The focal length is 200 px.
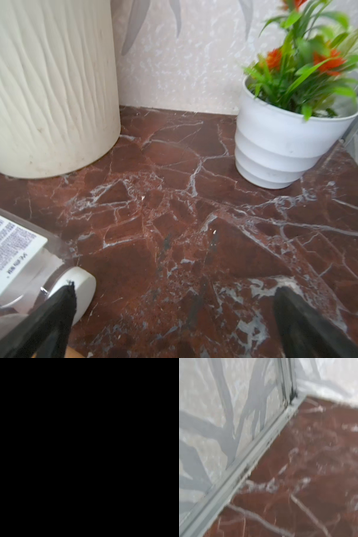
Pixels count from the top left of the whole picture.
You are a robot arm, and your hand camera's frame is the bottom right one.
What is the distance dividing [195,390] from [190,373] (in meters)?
0.02

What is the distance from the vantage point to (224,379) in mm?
362

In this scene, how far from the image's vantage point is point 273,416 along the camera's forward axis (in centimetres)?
48.9

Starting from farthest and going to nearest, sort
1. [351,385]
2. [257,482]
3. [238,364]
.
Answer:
[351,385], [238,364], [257,482]

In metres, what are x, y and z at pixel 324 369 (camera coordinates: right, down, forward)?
(0.120, -0.150, 0.429)

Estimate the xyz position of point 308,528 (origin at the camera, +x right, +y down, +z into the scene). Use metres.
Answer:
(0.051, 0.097, 0.242)

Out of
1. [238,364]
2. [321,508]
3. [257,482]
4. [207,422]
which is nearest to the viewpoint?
[321,508]

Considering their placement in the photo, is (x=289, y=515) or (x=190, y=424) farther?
(x=190, y=424)

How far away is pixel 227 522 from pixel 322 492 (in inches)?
5.29

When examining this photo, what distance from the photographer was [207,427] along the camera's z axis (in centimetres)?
35.4

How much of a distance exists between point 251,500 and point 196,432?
5.08 inches

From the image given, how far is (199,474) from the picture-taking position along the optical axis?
0.36 metres

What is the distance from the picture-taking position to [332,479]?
0.932 feet

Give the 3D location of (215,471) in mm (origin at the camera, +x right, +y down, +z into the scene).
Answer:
(-89, 44, 386)

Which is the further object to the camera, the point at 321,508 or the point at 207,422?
the point at 207,422

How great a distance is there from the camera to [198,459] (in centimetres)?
35.3

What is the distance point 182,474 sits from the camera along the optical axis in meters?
0.33

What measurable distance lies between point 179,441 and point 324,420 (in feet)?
0.78

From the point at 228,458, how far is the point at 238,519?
15.1cm

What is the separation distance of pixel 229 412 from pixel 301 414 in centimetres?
13.0

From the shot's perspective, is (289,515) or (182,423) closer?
(289,515)

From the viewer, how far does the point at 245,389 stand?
1.338 ft

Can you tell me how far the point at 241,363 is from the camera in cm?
38.5
